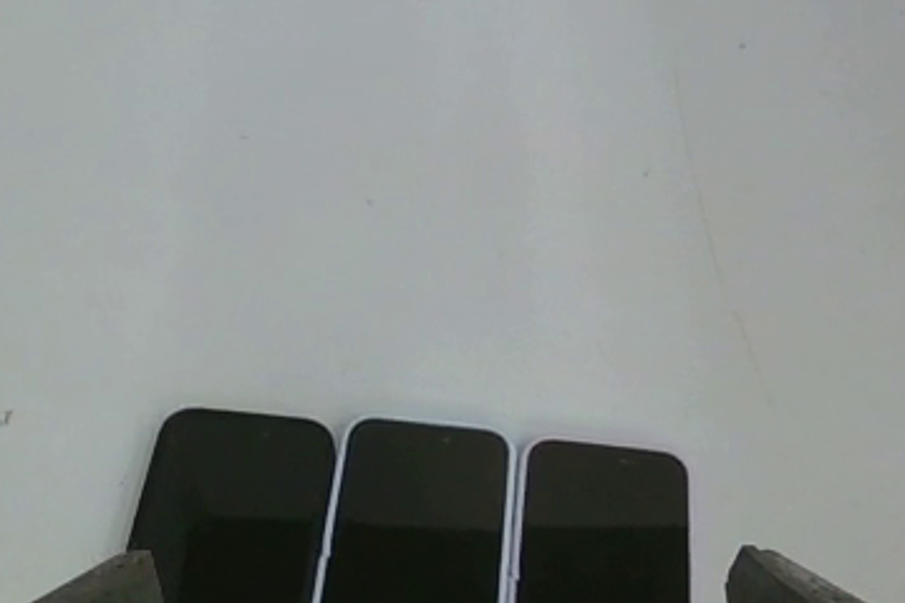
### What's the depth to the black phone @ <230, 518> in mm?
about 403 millimetres

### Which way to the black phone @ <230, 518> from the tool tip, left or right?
left

